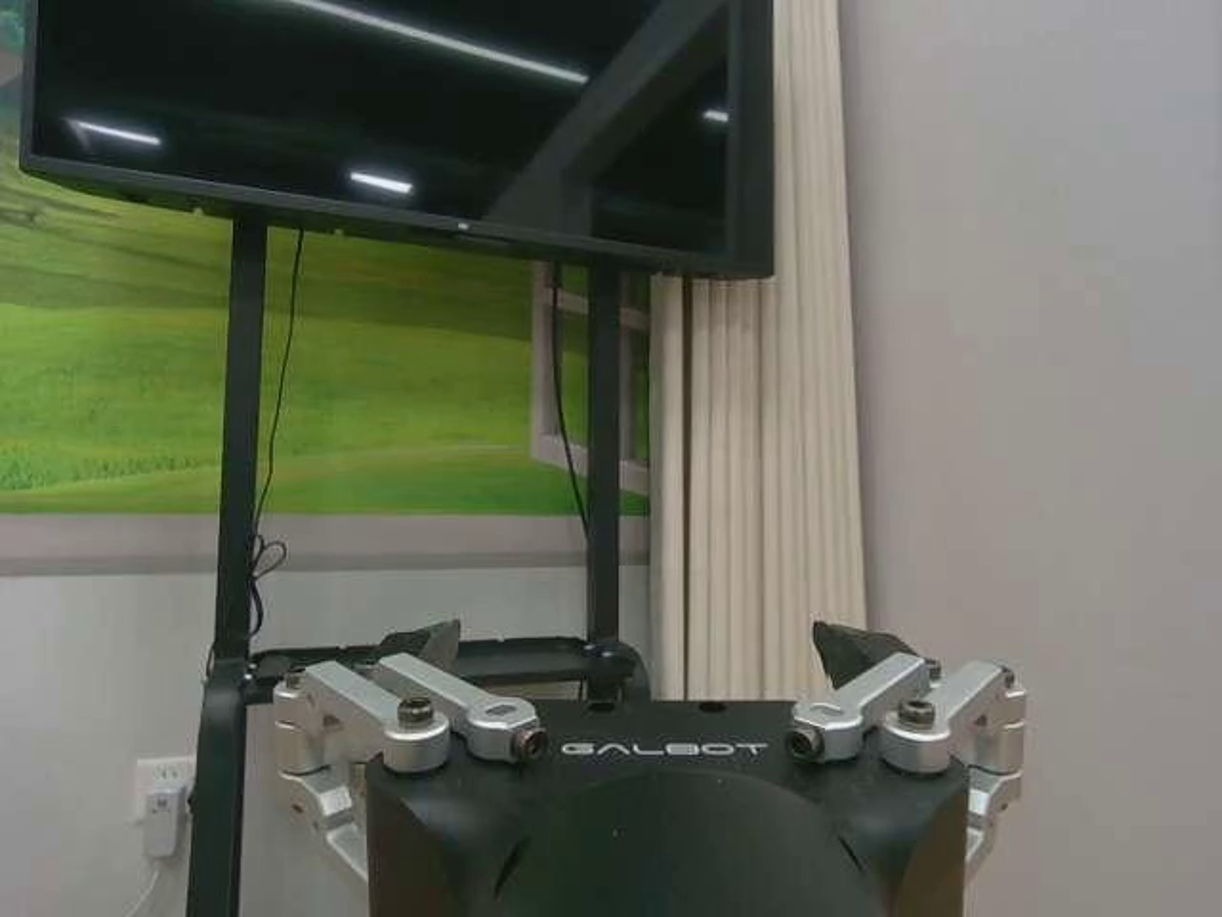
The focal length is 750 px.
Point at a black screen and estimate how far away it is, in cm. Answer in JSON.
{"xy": [384, 115], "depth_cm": 94.0}
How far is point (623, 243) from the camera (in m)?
1.05
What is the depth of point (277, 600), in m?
1.10
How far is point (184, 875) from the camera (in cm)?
103.1
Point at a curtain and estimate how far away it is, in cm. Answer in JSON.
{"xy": [755, 480], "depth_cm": 120.6}
